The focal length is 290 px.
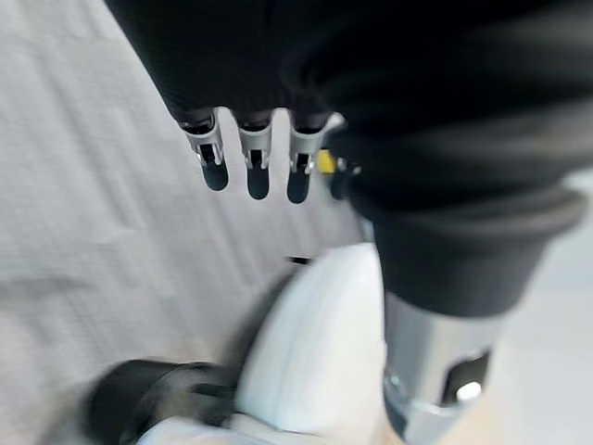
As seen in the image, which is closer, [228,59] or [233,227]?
[228,59]

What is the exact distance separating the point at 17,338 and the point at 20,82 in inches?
17.34

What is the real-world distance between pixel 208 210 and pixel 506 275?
2.583 ft

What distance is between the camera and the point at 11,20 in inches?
19.67

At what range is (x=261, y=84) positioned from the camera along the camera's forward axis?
3.05 inches

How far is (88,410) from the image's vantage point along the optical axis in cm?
52.9

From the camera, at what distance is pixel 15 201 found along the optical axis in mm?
485

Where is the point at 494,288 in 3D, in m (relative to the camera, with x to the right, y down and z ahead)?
(0.045, 0.012, 0.068)

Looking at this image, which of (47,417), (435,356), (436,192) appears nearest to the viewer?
(436,192)

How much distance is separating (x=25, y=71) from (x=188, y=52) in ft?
2.275

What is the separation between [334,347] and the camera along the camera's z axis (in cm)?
60.2

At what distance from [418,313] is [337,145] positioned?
0.185 ft

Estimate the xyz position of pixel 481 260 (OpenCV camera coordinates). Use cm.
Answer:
(3.8, 0.4, 6.2)

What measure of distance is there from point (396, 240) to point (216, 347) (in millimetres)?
780

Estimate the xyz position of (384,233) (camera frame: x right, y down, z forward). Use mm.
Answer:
(19, -1, 68)

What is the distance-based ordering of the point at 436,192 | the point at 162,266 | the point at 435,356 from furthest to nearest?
the point at 162,266 > the point at 435,356 > the point at 436,192

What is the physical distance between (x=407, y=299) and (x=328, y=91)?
62 mm

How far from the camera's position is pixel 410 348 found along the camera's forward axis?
0.099 meters

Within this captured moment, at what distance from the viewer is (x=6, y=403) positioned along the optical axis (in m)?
0.446

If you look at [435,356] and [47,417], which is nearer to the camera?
[435,356]

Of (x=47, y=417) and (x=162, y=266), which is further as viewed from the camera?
(x=162, y=266)

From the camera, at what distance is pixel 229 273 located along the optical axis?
81.1cm

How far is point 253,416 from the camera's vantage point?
62.8 centimetres
